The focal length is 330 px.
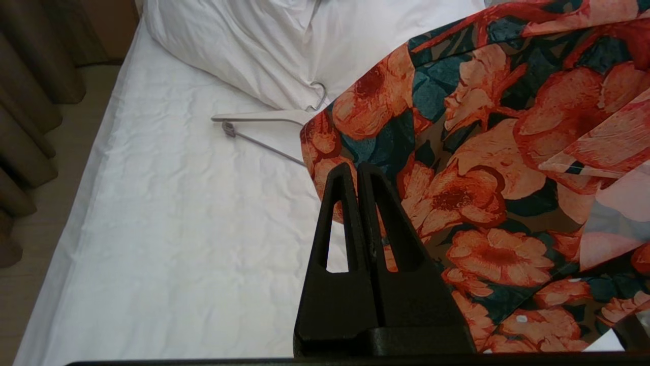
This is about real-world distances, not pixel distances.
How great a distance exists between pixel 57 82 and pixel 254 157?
131.7 centimetres

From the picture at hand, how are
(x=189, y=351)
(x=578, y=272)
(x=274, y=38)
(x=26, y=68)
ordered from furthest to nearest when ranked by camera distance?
(x=26, y=68)
(x=274, y=38)
(x=189, y=351)
(x=578, y=272)

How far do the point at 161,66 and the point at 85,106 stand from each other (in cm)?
105.0

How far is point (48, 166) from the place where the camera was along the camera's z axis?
1411mm

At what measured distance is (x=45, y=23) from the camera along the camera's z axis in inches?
55.40

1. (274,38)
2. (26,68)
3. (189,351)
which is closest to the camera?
(189,351)

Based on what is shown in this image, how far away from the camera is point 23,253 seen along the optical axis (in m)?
1.234

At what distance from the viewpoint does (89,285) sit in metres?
0.622

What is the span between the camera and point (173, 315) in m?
0.613

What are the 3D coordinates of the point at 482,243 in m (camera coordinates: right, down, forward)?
(0.161, 0.062, 0.333)

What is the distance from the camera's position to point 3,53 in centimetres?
122.0

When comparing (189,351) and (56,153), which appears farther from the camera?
(56,153)

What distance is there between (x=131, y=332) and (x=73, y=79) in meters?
1.596

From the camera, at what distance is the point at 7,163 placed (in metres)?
1.228

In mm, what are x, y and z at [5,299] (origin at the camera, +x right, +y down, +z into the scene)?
(-1108, 404, 1132)

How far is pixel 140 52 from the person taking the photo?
104.3 centimetres

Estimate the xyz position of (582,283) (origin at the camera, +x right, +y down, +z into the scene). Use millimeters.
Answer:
(254, 99, 319)

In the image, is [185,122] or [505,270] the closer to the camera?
[505,270]

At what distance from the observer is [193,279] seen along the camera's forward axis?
0.661 metres

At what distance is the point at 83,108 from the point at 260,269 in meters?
1.639

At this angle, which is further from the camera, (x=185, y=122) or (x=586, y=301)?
(x=185, y=122)

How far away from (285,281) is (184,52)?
2.500ft

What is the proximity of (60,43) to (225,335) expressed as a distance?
5.444 ft
